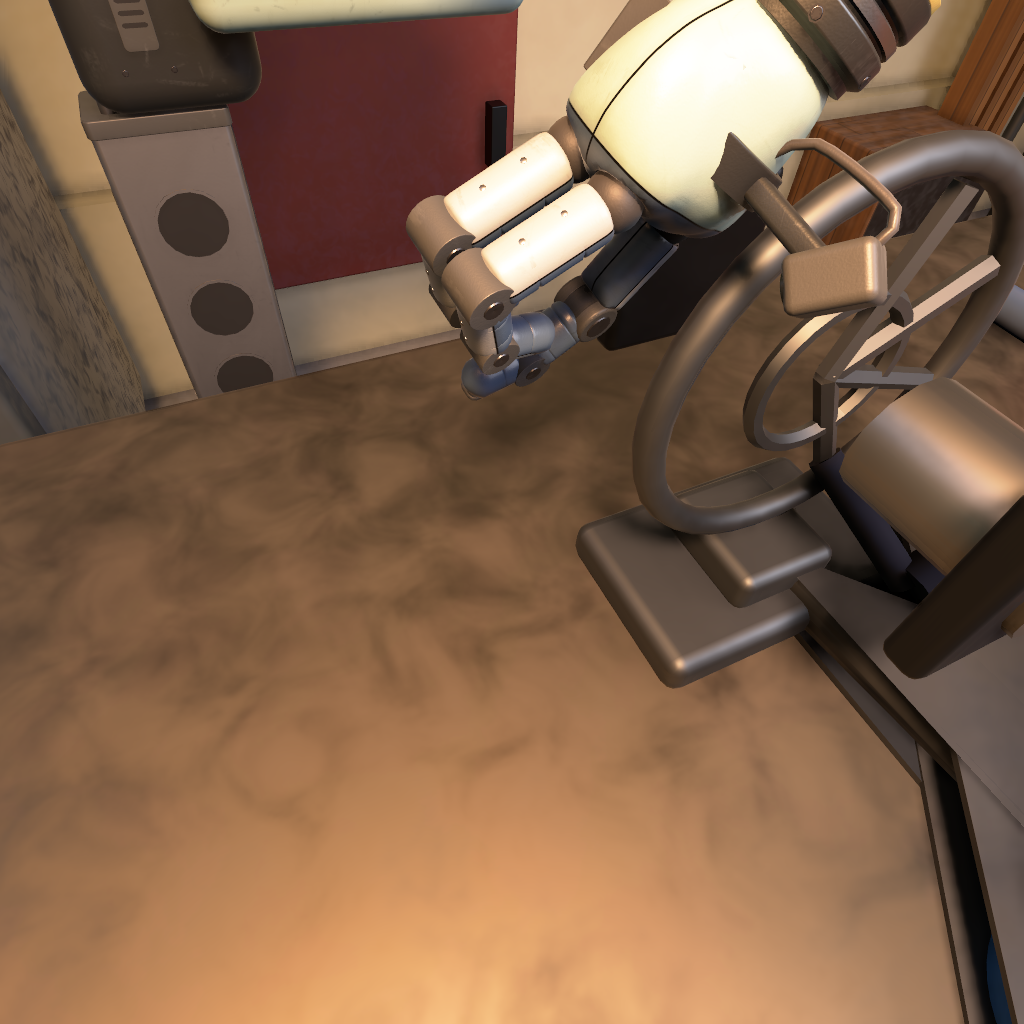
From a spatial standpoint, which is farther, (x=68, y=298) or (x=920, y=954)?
(x=68, y=298)

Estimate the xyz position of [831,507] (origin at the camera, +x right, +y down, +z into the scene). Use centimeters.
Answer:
(21.8, -0.3, 44.2)

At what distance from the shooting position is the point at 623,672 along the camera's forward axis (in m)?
0.382

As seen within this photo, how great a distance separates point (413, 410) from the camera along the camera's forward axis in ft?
1.729

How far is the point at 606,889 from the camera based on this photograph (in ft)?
1.011

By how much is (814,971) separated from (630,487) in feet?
0.977

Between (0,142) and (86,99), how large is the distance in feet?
1.682

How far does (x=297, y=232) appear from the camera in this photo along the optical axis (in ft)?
5.099

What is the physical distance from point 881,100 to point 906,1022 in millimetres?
2564

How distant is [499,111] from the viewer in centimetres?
151.7

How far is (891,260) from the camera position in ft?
2.378

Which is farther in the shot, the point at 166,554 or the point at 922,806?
the point at 166,554

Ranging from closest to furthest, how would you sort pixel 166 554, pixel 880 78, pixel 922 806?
pixel 922 806
pixel 166 554
pixel 880 78

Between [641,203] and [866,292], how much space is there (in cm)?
7.0

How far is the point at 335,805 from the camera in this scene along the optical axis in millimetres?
328

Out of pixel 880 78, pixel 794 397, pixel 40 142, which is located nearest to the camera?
pixel 794 397

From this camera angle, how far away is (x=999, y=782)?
308 millimetres

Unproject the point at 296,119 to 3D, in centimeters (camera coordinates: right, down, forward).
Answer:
(-46.2, -84.1, 138.7)

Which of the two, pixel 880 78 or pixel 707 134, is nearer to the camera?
pixel 707 134

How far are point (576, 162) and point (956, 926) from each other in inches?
14.37

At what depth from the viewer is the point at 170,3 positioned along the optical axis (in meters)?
0.517

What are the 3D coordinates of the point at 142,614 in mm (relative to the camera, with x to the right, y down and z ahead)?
(-225, 62, 395)

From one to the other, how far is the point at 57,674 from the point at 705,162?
0.410m
